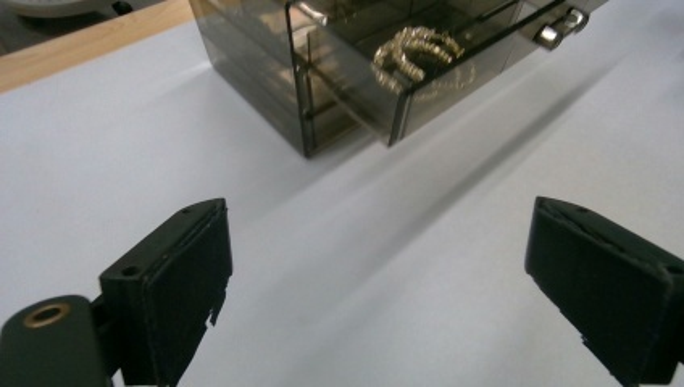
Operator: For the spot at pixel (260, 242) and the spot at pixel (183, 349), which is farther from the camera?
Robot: The spot at pixel (260, 242) is more distant.
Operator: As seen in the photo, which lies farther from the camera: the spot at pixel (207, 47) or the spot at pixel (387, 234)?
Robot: The spot at pixel (207, 47) is further away.
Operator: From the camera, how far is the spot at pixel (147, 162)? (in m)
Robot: The spot at pixel (147, 162) sits about 0.234 m away.
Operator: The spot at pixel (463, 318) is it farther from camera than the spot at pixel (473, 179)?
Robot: No.
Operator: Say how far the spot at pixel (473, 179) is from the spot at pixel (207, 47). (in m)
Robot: Straight line: 0.220 m.
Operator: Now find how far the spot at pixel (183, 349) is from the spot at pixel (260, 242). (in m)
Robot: 0.131 m
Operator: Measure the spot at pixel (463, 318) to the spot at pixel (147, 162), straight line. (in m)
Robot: Looks like 0.218 m.
